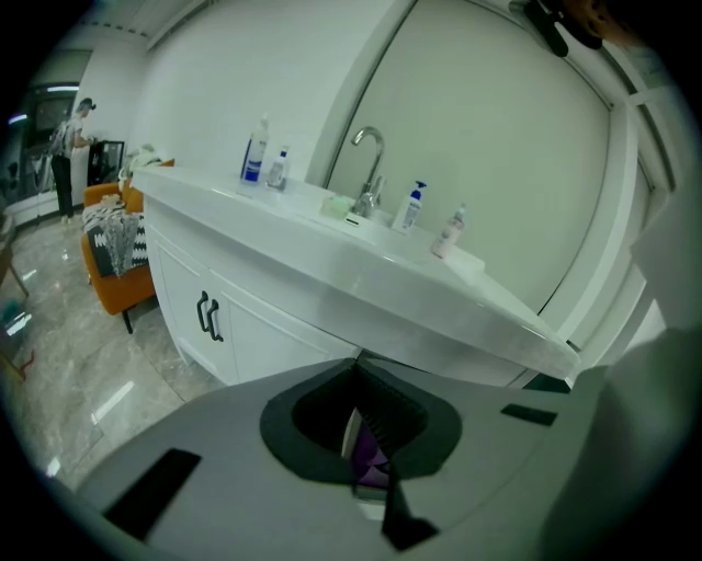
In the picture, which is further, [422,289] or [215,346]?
[215,346]

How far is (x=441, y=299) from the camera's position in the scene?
0.433ft

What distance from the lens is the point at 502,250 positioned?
67.4 cm

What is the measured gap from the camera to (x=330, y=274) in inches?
5.77

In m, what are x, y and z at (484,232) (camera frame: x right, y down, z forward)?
(0.641, -0.225, 0.670)

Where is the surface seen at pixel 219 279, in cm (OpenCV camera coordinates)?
(-22.4, 0.2, 23.5)

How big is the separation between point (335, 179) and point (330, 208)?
35.4cm

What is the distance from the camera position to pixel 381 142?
1.314 feet

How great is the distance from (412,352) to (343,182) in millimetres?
761

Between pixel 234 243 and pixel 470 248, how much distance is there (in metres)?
0.91

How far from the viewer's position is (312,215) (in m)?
0.49

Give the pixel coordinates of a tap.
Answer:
(372, 165)

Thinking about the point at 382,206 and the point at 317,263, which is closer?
the point at 317,263

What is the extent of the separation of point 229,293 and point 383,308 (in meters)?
0.25

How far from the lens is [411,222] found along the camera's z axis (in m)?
0.49

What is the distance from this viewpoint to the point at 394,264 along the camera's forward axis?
0.429 feet

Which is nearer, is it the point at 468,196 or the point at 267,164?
the point at 267,164

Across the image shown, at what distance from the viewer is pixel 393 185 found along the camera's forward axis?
68.5 cm
